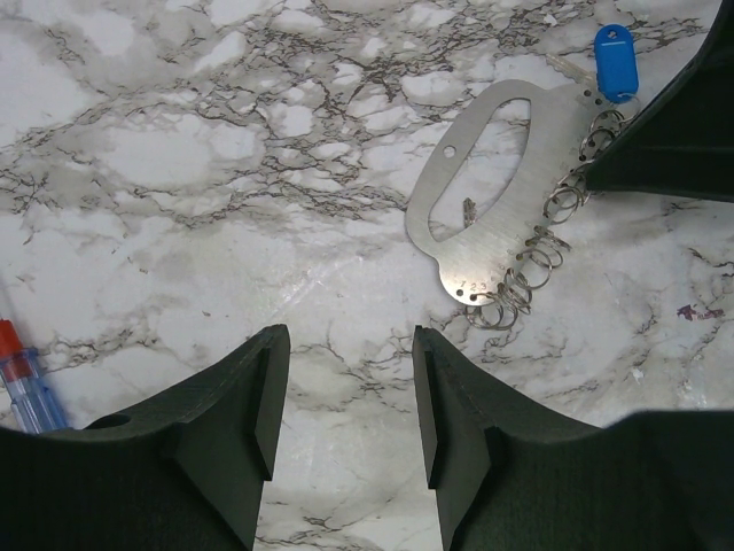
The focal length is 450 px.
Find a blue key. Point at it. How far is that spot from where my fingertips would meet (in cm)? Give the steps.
Where the fingertips would meet: pixel (350, 338), depth ≈ 14.9 cm
Blue key: pixel (617, 79), depth ≈ 26.9 cm
Ahead = object depth − fingertip depth = 26.9 − 14.9 = 12.0 cm
Right of the fingertips ≈ 15.6 cm
Down from the fingertips ≈ -14.0 cm
Distance = √(ahead² + right² + down²) = √(12.0² + 15.6² + (-14.0)²) = 24.2 cm
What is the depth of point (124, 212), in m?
0.308
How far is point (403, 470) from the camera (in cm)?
27.7
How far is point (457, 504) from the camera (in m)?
0.088
